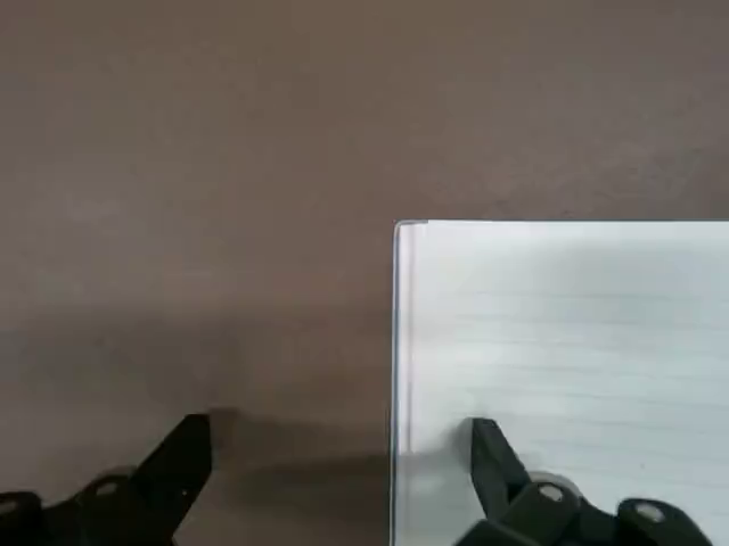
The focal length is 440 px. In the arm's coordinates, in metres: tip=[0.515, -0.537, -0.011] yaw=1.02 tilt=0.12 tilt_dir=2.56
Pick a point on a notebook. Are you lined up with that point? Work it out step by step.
Notebook: pixel (578, 334)
Spot straight below the gripper: (343, 422)
Error right in the picture ≈ 0.078 m
Error up in the picture ≈ 0.032 m
Picture right, in the arm's axes = (cos(yaw), sin(yaw)) = (cos(1.02), sin(1.02)) = (0.523, 0.852)
Picture up, in the arm's axes = (-sin(yaw), cos(yaw)) = (-0.852, 0.523)
Move = error right × picture right + error up × picture up = 0.078 × (0.523, 0.852) + 0.032 × (-0.852, 0.523) = (0.014, 0.083) m
Target = tip + move = (0.515, -0.537) + (0.014, 0.083) = (0.529, -0.454) m
Length of the move = √(0.014² + 0.083²) = 0.084 m
Lined up (within 0.02 m)? 0.084 ≥ 0.02, so no
